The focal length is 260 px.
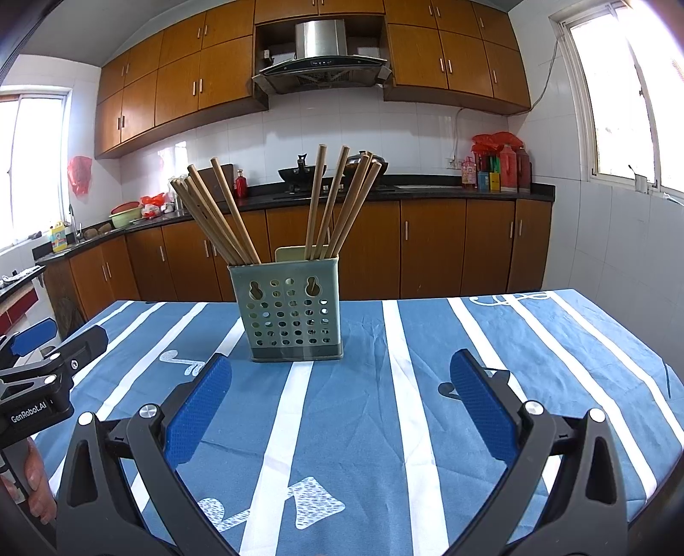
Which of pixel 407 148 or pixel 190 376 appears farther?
pixel 407 148

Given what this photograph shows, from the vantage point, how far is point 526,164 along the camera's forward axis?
146.1 cm

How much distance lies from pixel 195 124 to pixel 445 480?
233.3cm

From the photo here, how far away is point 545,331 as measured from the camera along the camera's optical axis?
34.6 centimetres

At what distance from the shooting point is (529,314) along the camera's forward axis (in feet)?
1.322

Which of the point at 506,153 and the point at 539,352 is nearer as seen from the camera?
the point at 539,352

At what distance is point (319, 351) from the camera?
0.344 m

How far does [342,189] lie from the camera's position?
1.514m

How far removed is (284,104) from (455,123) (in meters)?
1.346

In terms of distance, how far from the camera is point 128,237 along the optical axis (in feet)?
4.674

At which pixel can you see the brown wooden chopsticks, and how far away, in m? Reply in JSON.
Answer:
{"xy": [214, 214], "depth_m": 0.245}

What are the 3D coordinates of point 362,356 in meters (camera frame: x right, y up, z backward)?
(0.028, -0.107, -0.350)

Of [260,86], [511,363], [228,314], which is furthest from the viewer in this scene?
[260,86]

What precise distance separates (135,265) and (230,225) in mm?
906

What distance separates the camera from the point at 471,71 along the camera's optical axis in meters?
1.236

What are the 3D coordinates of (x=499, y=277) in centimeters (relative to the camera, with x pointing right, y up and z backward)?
(106.2, 0.3, -155.3)

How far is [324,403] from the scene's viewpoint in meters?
0.271

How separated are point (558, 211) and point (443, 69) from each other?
123.1cm
